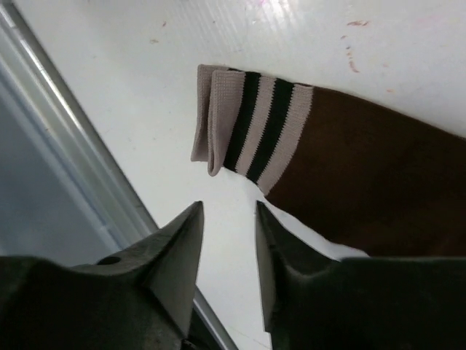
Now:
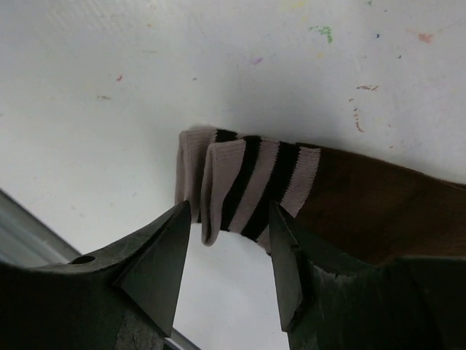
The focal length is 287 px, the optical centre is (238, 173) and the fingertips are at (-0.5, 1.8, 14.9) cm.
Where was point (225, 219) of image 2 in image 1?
[231, 155]
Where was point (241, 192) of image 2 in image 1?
[245, 129]
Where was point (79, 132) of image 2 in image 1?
[137, 71]
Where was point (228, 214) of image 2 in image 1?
[234, 151]
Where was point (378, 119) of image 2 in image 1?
[372, 58]
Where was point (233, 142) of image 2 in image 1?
[233, 72]
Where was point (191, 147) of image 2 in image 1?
[203, 77]
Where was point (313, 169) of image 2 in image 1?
[306, 107]
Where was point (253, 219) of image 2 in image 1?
[256, 159]
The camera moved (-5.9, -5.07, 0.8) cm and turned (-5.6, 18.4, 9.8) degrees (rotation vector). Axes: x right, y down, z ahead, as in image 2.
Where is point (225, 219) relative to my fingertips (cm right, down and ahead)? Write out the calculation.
Match in image 1: (231, 155)
Lens distortion: small
With the camera's turn undone = (231, 155) rotated by (5.6, -18.4, -9.8) degrees = (129, 134)
Shift in x = 129 − 225 = -96 px
Pixels from centre = 129 − 238 = -109 px
Depth = (focal length × move right − pixels from centre × move ahead) / shift = (287 × (-5.9) − (-109) × 0.8) / (-96) = (-1693.3 − (-87.2)) / (-96) = -1606.1 / (-96) = 16.7 cm
Right of the camera = (x − centre x) × depth / focal length = (225 − 238) × 16.7 / 287 = -0.8 cm
Down from the camera = (y − centre y) × depth / focal length = (219 − 173) × 16.7 / 287 = 2.7 cm
From the fingertips = (right, down, depth) − fingertips = (-0.8, 2.7, 16.7) − (-0.5, 1.8, 14.9) = (-0.3, 0.9, 1.8) cm
Between the fingers? no
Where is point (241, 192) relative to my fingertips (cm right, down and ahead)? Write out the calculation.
Match in image 1: (245, 129)
Lens distortion: small
With the camera's turn undone = (245, 129) rotated by (5.6, -18.4, -9.8) degrees = (139, 104)
Shift in x = 139 − 241 = -102 px
Pixels from centre = 139 − 238 = -99 px
Depth = (focal length × move right − pixels from centre × move ahead) / shift = (287 × (-5.9) − (-99) × 0.8) / (-102) = (-1693.3 − (-79.2)) / (-102) = -1614.1 / (-102) = 15.8 cm
Right of the camera = (x − centre x) × depth / focal length = (241 − 238) × 15.8 / 287 = 0.2 cm
Down from the camera = (y − centre y) × depth / focal length = (192 − 173) × 15.8 / 287 = 1.0 cm
From the fingertips = (right, down, depth) − fingertips = (0.2, 1.0, 15.8) − (-0.5, 1.8, 14.9) = (0.7, -0.8, 0.9) cm
Between the fingers? maybe
